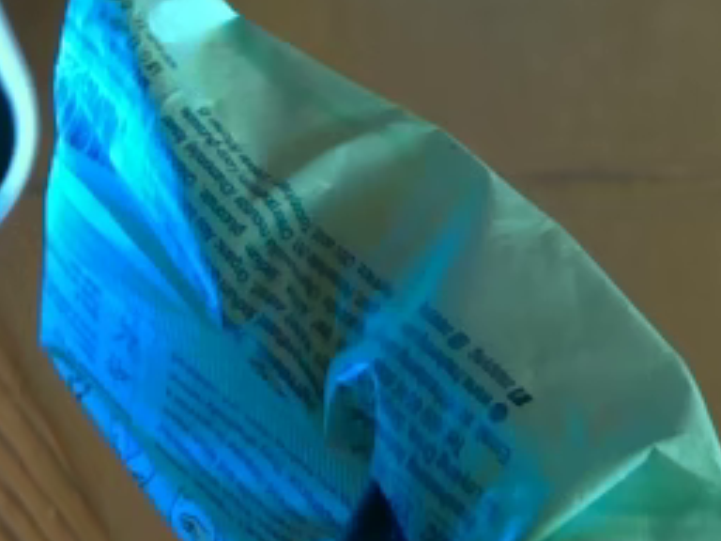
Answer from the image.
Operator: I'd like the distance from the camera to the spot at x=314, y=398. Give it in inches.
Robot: 3.7 in
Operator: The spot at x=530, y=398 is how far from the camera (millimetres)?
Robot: 81 mm
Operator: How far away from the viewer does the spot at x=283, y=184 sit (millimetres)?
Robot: 95 mm
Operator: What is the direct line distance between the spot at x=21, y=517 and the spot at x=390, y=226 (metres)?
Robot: 0.262 m
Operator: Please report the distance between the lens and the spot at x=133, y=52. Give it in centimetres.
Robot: 10.7 cm
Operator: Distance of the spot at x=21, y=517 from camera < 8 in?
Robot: No
